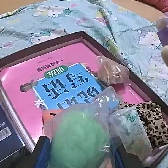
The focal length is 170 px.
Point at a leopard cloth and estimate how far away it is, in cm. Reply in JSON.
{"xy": [155, 121], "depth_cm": 24.6}
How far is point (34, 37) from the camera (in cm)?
40.5
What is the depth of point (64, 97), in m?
0.297
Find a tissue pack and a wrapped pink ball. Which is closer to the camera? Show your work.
Tissue pack: pixel (133, 132), depth ≈ 22.1 cm
Wrapped pink ball: pixel (113, 73), depth ≈ 29.1 cm
Compare the depths: 22.1 < 29.1
Answer: tissue pack
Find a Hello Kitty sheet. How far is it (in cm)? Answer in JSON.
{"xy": [38, 27], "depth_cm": 43.2}
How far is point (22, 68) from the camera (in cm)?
32.0
